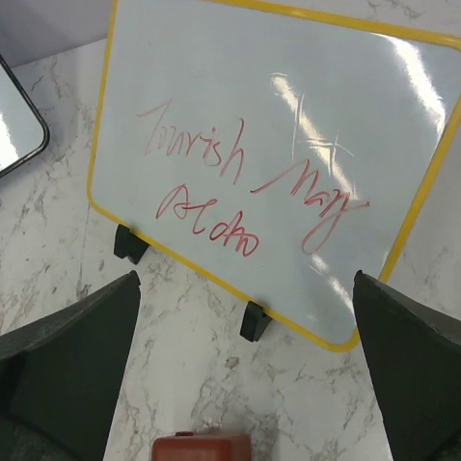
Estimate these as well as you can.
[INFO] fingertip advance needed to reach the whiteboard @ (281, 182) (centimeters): 12.1
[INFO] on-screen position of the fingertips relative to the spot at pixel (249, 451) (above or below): above
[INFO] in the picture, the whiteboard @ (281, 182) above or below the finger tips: above
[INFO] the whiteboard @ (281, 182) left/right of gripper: right
